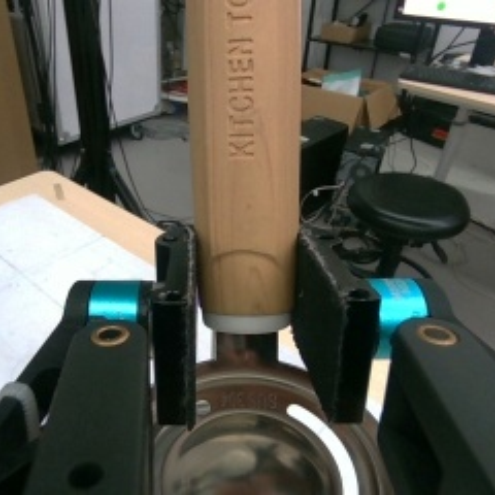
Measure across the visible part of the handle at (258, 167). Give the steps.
Actual size ≈ 2.4 cm
Endpoints: (192, 167), (300, 167)
Apparent size = 300 − 192 = 108 px
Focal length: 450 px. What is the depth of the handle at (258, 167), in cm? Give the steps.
Depth = focal length × actual size ÷ apparent size = 450 × 2.4 ÷ 108 = 10.0 cm
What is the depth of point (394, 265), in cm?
135.3
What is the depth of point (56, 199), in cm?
78.0
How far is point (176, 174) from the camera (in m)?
2.281
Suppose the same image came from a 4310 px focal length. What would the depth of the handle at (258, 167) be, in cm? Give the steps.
Depth = focal length × actual size ÷ apparent size = 4310 × 2.4 ÷ 108 = 95.8 cm
